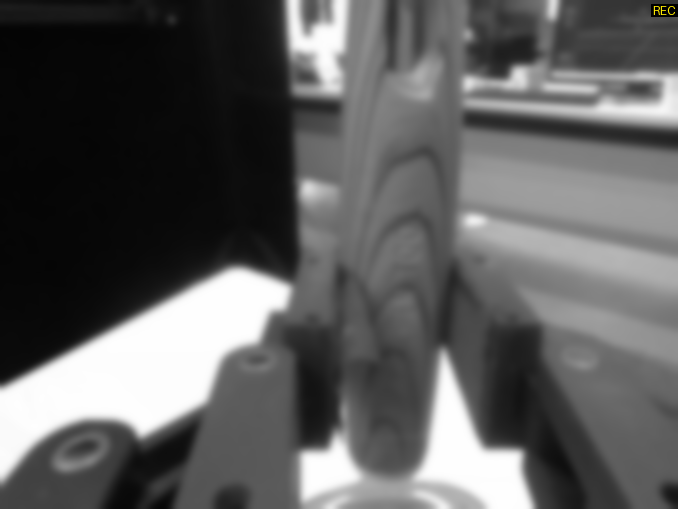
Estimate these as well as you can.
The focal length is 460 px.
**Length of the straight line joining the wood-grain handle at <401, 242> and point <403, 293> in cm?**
roughly 1.1 cm

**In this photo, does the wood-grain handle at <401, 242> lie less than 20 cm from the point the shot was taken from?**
yes

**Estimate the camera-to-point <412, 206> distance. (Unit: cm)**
roughly 8.7 cm

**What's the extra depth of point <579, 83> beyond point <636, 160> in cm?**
roughly 28.3 cm

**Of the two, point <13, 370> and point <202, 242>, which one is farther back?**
point <202, 242>

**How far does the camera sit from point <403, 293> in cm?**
roughly 9.3 cm

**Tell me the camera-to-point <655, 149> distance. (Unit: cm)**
roughly 109.8 cm

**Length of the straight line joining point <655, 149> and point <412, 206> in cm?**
roughly 129.0 cm

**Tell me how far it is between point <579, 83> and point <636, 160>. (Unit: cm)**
roughly 41.1 cm

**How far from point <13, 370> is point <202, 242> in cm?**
roughly 57.8 cm

